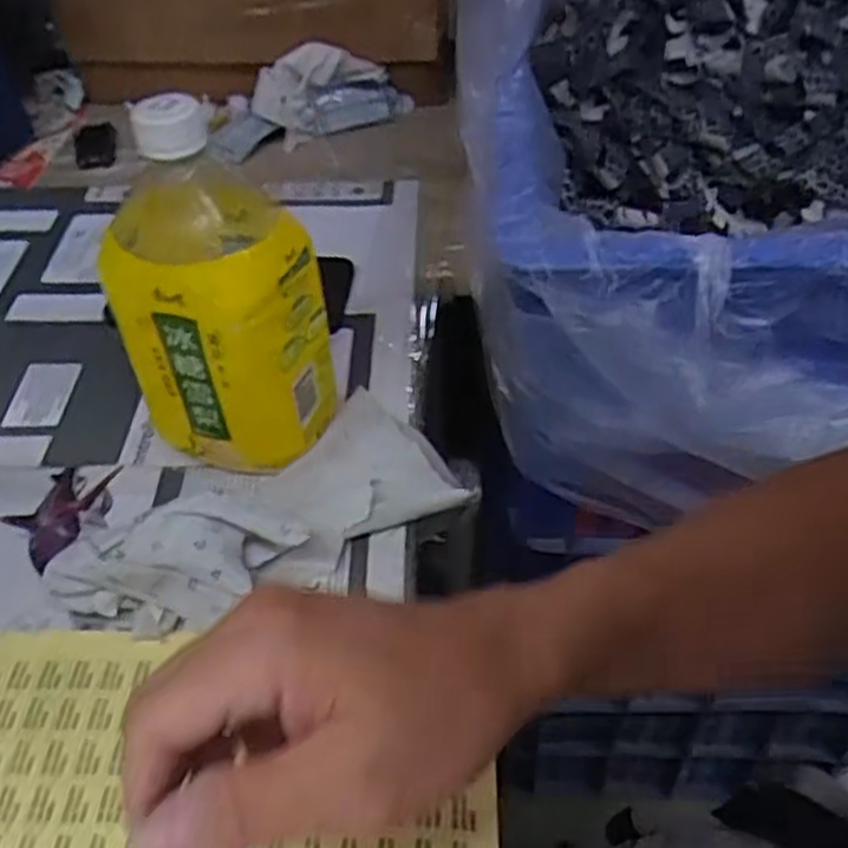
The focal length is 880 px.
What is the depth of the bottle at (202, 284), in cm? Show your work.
Edge pixels: (152, 97), (274, 468)
True span ≈ 20.2 cm
Apparent span = √((274 − 152)² + (468 − 97)²) = 391 px
Depth = focal length × true span ÷ apparent span = 880 × 20.2 ÷ 391 = 45.5 cm
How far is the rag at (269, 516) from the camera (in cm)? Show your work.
Edge pixels: (74, 614), (419, 432)
True span ≈ 20.1 cm
Apparent span = √((419 − 74)² + (614 − 432)²) = 390 px
Depth = focal length × true span ÷ apparent span = 880 × 20.1 ÷ 390 = 45.4 cm
